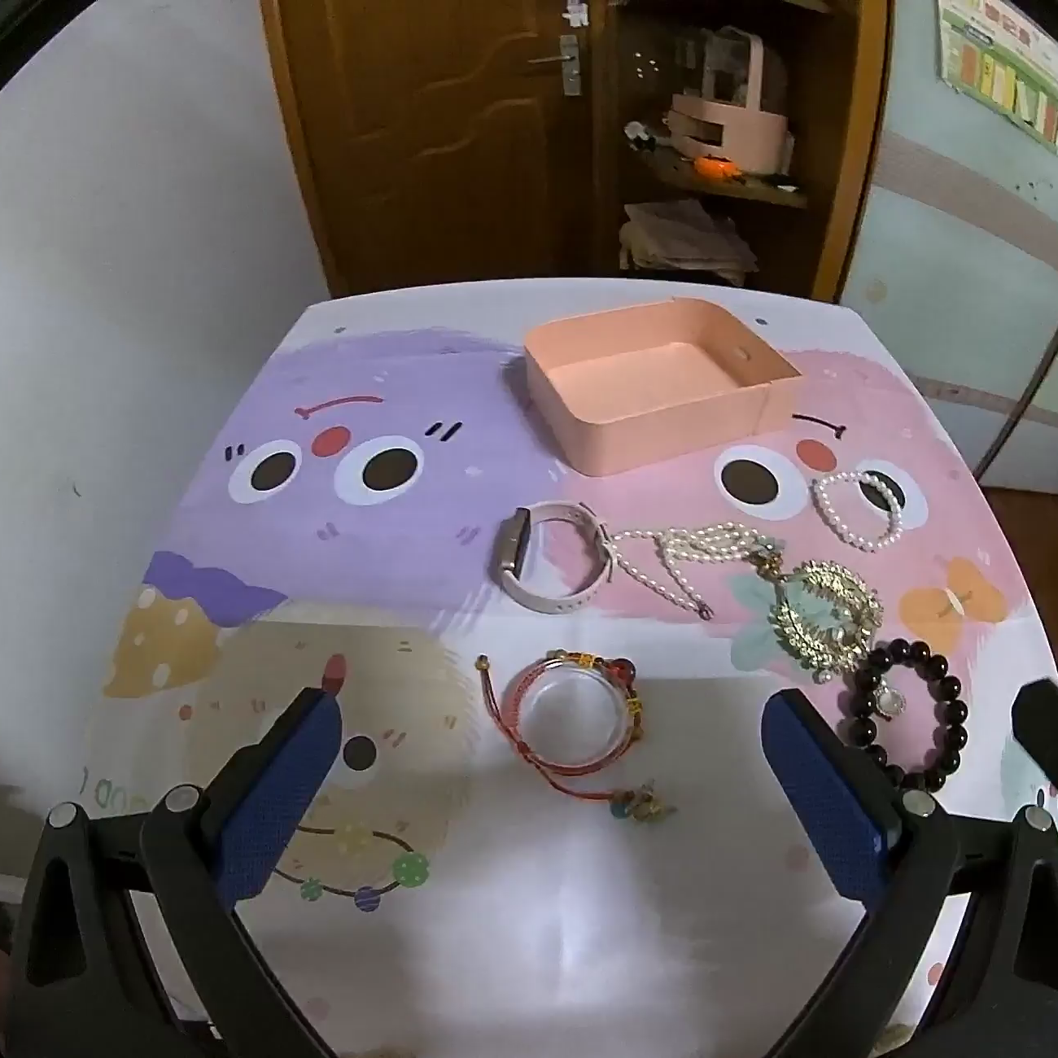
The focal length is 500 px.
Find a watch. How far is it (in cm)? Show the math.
Pixel: (514, 538)
Opposite edges: (497, 570), (612, 544)
Apparent span = √((612 - 497)² + (570 - 544)²) = 118 px
Physical span ≈ 6.7 cm
Distance = focal length · physical span / apparent span = 500 · 6.7 / 118 = 28.4 cm
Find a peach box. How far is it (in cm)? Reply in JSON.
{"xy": [645, 383], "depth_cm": 37.5}
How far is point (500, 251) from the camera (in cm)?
132.5
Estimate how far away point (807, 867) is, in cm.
17.6
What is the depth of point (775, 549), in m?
0.281
